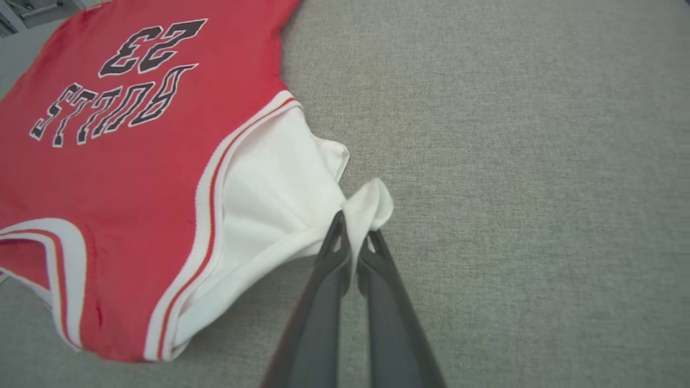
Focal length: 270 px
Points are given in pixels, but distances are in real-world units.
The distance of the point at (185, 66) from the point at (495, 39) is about 0.242 m.
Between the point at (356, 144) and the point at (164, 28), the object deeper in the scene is the point at (164, 28).
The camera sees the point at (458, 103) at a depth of 0.166 m.
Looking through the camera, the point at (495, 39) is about 0.190 m away.
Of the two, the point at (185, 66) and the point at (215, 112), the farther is the point at (185, 66).
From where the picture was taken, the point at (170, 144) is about 0.173 m away.
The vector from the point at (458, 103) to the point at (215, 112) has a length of 0.161 m.
